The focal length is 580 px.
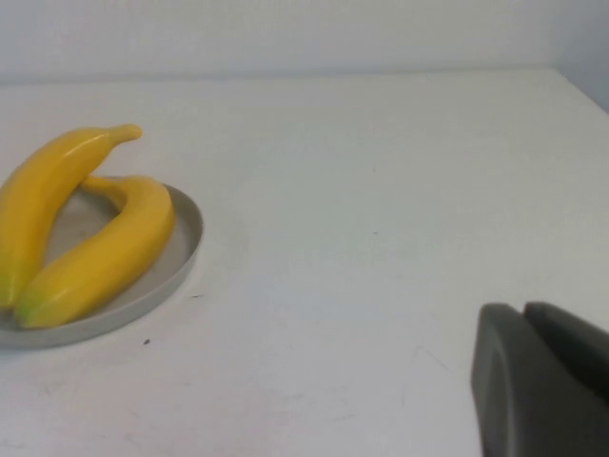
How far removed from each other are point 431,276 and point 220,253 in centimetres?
15.4

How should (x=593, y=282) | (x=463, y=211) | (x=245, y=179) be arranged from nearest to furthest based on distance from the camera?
(x=593, y=282), (x=463, y=211), (x=245, y=179)

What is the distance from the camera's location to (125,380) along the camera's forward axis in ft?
1.07

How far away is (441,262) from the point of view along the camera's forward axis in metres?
0.41

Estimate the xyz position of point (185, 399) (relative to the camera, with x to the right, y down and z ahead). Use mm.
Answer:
(-64, 86, 314)

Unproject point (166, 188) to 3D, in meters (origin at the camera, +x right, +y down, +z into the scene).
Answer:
(-0.112, -0.044, 0.476)

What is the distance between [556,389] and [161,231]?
356mm

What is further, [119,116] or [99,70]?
[99,70]

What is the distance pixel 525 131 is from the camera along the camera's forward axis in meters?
0.60

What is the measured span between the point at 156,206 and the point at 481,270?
0.782ft

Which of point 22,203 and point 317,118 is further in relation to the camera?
point 317,118

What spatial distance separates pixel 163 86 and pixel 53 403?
1.683 ft

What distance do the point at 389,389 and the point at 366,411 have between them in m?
0.02

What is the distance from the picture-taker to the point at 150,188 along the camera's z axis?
448 mm

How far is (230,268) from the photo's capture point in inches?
16.18

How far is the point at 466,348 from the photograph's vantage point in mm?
342

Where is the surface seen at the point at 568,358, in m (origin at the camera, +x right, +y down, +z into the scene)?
(0.042, 0.019, 0.092)

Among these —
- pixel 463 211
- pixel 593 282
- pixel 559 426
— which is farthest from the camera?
pixel 463 211

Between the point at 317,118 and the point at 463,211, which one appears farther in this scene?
the point at 317,118

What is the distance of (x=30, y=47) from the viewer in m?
0.72

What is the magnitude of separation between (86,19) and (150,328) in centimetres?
50.0

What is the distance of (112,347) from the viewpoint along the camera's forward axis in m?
0.35

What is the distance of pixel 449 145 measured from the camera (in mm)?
578
